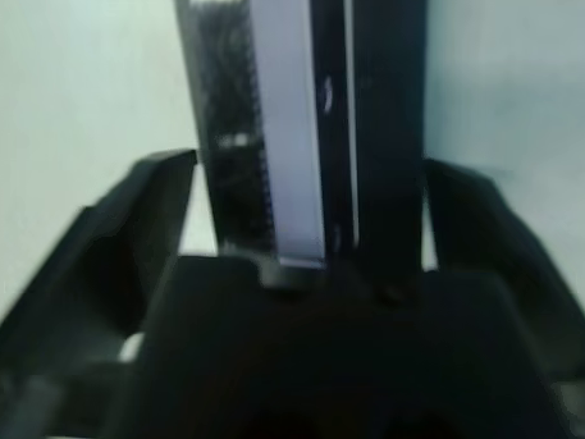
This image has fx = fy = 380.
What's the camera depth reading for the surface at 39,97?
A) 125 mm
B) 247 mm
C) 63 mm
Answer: A)
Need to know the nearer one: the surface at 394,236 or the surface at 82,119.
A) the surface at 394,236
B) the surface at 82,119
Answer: A)
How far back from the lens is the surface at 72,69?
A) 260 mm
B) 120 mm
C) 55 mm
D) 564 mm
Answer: B)
